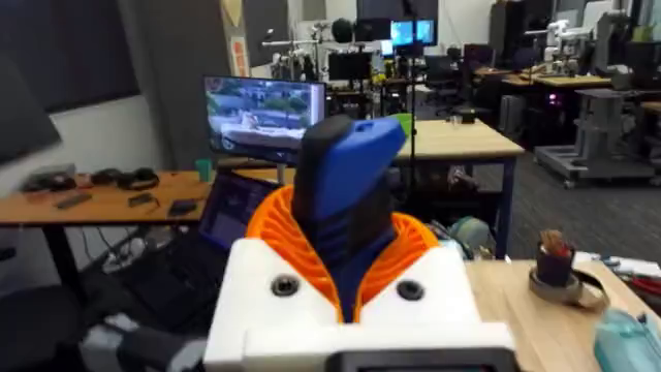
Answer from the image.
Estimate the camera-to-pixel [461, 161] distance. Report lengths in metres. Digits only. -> 2.24
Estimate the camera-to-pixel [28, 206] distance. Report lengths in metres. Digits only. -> 1.75
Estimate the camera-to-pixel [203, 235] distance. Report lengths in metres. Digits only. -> 1.13
